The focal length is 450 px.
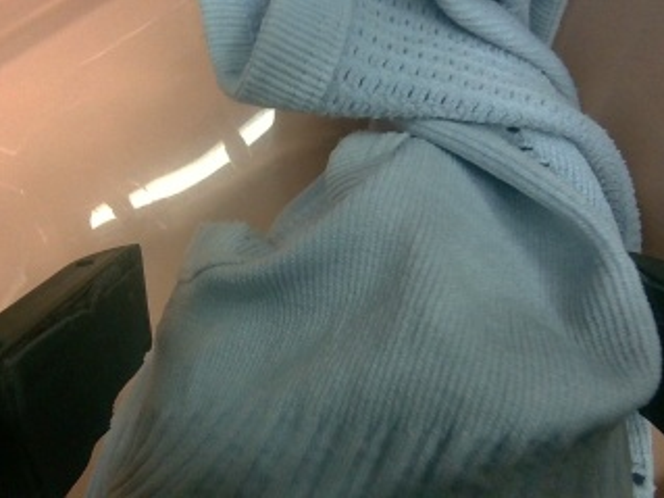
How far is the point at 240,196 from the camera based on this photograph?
136 mm

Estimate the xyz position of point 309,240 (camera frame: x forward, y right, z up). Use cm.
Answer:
(6.8, -0.3, 0.1)

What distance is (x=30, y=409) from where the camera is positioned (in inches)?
2.31

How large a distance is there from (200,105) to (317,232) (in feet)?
0.29

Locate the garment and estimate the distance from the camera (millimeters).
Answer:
(425, 311), 59 millimeters

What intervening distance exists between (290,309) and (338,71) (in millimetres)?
41

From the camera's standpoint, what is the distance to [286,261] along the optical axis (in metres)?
0.07

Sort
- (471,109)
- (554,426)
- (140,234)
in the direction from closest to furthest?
1. (554,426)
2. (471,109)
3. (140,234)

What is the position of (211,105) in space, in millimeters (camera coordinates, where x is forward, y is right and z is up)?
(138, -37, 44)

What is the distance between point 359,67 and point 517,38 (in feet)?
0.11

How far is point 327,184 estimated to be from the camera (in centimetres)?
7.7

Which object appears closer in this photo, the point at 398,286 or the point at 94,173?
the point at 398,286

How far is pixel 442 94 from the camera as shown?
0.257ft

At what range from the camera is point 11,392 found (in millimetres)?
56

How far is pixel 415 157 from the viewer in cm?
7.4

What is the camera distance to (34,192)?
13.8 cm

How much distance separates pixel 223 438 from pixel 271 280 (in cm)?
2.4

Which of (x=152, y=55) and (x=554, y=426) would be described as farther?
(x=152, y=55)
